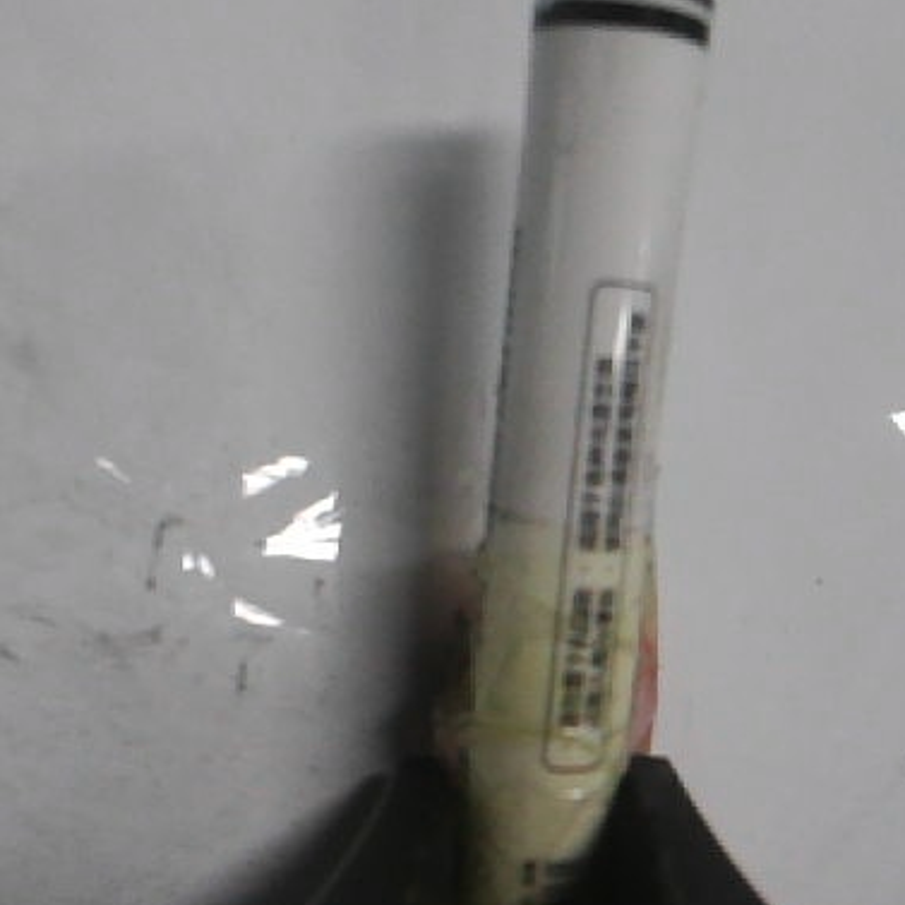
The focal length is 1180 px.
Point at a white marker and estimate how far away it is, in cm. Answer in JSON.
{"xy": [618, 58], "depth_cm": 8.5}
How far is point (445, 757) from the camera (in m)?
0.11
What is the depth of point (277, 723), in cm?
12.2
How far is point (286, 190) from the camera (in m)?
0.12
